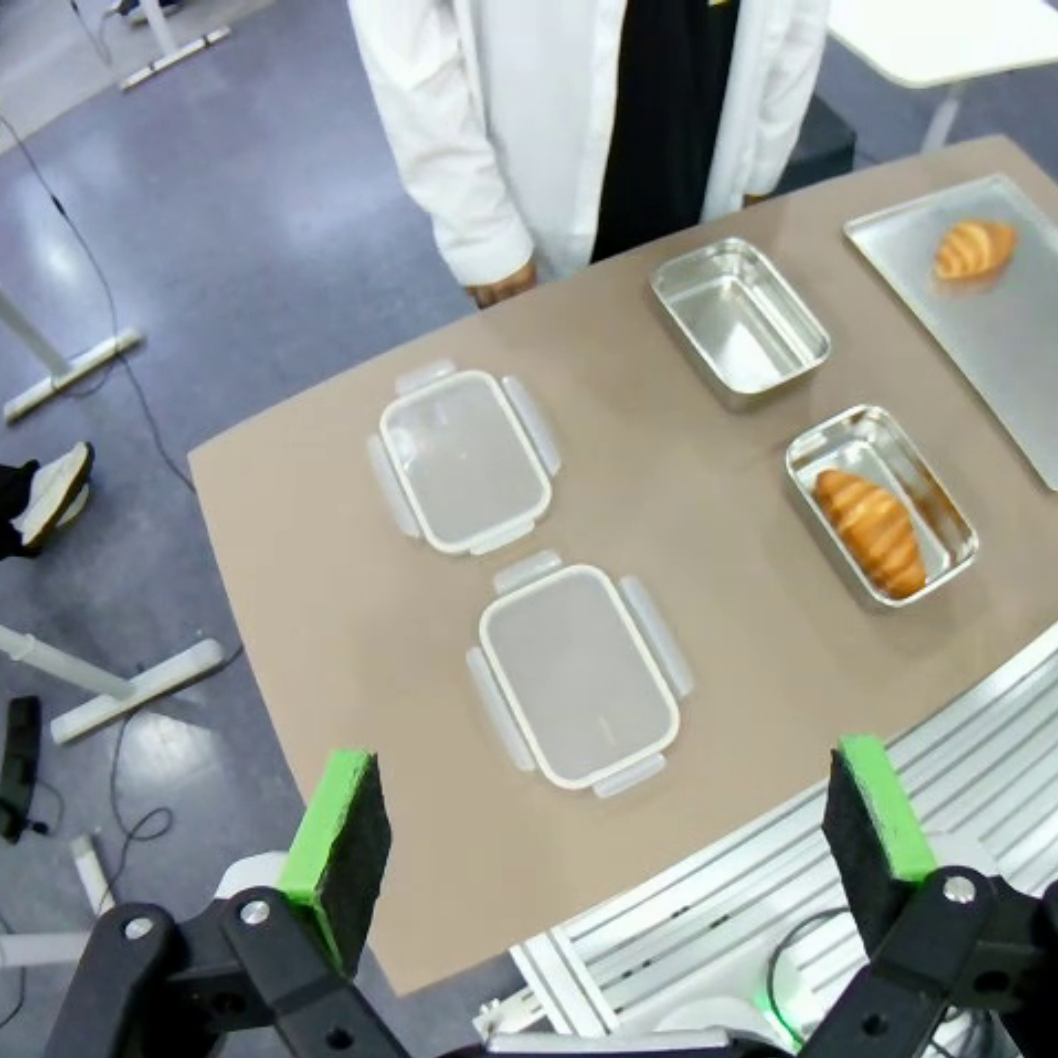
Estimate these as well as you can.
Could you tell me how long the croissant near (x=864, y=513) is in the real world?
133 millimeters

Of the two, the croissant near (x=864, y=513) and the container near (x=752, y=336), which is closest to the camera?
the croissant

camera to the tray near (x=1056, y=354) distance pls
843 millimeters

